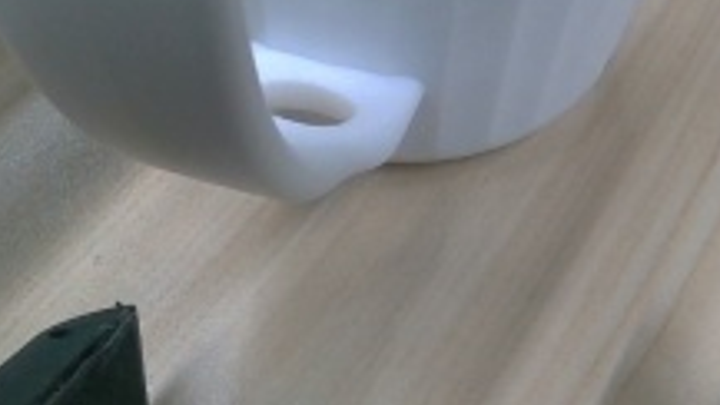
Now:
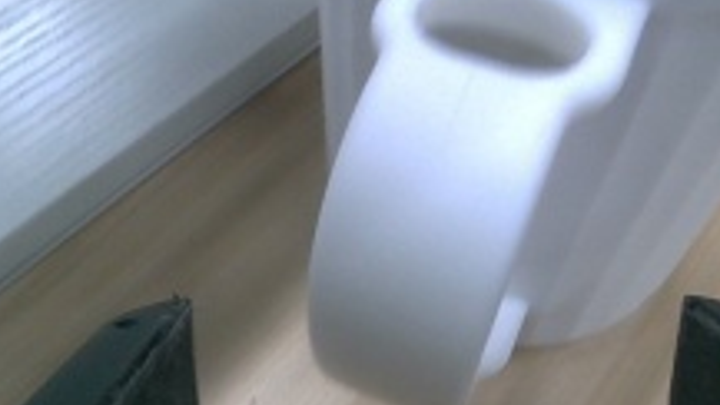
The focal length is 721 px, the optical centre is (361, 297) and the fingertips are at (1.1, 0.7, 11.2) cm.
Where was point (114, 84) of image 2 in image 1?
out of view
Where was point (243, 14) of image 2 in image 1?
out of view
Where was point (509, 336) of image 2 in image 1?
[388, 126]
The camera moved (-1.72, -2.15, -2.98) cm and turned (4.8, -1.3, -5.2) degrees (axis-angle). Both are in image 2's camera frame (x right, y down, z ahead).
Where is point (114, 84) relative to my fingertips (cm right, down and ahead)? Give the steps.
In image 1: out of view, so can't triangulate
Estimated depth ~ 17.4 cm
Right of the camera = (x - centre x) * depth / focal length = (114 - 361) * 17.4 / 721 = -6.0 cm
Down from the camera = (y - centre y) * depth / focal length = (84 - 297) * 17.4 / 721 = -5.1 cm
Offset = (right, down, depth) - fingertips = (-6.0, -5.1, 17.4) - (1.1, 0.7, 11.2) = (-7.1, -5.8, 6.2) cm
Between the fingers? no
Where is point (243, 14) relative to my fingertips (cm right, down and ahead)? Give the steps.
In image 1: out of view, so can't triangulate
Estimated depth ~ 19.0 cm
Right of the camera = (x - centre x) * depth / focal length = (243 - 361) * 19.0 / 721 = -3.1 cm
Down from the camera = (y - centre y) * depth / focal length = (14 - 297) * 19.0 / 721 = -7.5 cm
Offset = (right, down, depth) - fingertips = (-3.1, -7.5, 19.0) - (1.1, 0.7, 11.2) = (-4.2, -8.2, 7.8) cm
Between the fingers? no
